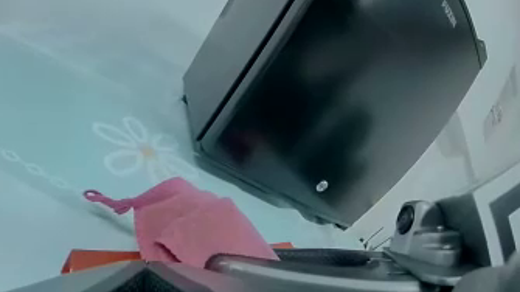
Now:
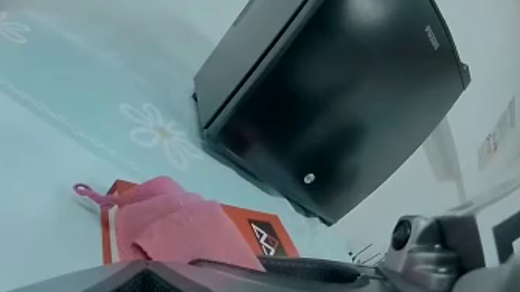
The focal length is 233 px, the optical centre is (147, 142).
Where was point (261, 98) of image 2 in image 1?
[261, 99]
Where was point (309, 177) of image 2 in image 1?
[322, 185]
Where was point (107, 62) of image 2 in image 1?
[82, 72]
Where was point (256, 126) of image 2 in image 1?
[259, 128]
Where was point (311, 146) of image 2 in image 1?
[319, 142]
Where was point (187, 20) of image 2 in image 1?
[170, 16]
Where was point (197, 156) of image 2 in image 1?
[190, 174]
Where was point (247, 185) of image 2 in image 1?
[252, 199]
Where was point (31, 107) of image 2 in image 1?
out of view
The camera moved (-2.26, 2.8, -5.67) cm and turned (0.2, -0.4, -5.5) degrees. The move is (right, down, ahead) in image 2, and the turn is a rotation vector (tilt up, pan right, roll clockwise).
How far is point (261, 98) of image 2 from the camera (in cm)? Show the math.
In image 1: (261, 99)
Lens distortion: too large to triangulate
Depth ≈ 33.5 cm
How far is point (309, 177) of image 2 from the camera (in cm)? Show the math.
In image 1: (322, 185)
Lens distortion: too large to triangulate
Depth ≈ 38.2 cm
